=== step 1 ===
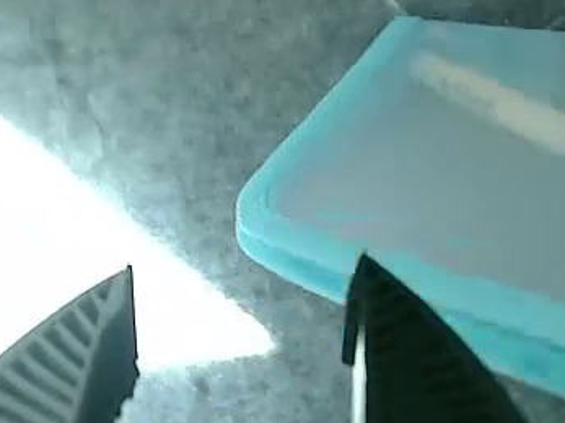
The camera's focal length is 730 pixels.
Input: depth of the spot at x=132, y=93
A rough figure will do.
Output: about 12 inches
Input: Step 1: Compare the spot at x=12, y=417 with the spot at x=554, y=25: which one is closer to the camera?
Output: the spot at x=12, y=417
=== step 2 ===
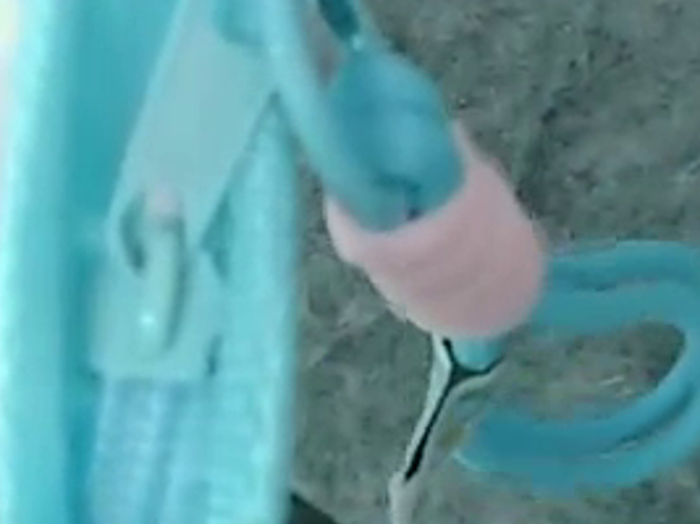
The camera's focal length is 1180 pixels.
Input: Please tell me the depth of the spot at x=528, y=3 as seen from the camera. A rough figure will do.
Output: about 10 inches
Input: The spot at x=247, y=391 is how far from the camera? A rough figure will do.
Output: about 4 inches
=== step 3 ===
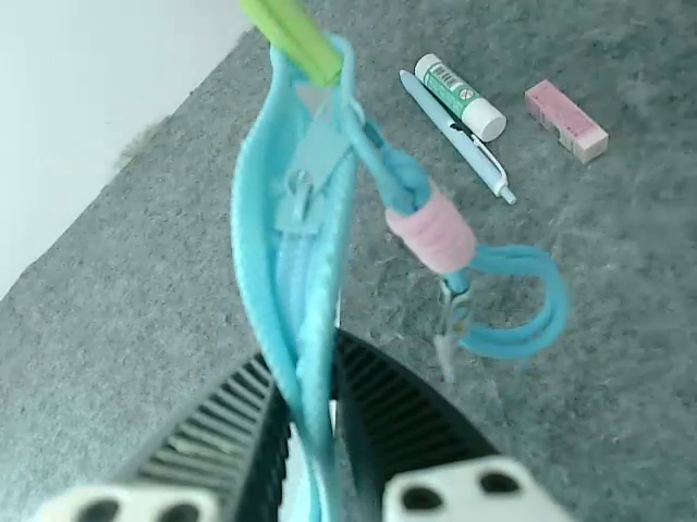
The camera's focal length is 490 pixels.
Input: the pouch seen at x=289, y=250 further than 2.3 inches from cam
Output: yes
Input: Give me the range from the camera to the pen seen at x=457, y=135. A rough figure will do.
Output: about 13 inches
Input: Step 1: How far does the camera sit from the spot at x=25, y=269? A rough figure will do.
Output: about 12 inches
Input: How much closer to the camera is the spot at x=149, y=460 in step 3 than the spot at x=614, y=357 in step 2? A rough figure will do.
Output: 5 inches
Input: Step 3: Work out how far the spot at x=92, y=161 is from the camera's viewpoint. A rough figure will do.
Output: about 18 inches
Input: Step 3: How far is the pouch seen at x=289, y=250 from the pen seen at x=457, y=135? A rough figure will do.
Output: about 10 inches
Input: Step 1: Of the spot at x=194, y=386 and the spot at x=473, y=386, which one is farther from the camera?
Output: the spot at x=194, y=386
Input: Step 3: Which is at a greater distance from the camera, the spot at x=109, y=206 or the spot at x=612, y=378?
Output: the spot at x=109, y=206
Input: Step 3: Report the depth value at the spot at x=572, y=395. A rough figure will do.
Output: about 10 inches
